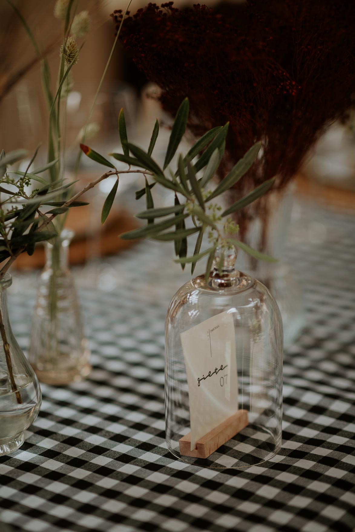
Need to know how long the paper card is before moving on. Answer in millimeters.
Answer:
129 mm.
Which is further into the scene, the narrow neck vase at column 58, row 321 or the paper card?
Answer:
The narrow neck vase.
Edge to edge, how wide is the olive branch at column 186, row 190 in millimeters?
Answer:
175 mm.
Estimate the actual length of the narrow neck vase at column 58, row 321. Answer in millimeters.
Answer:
170 mm.
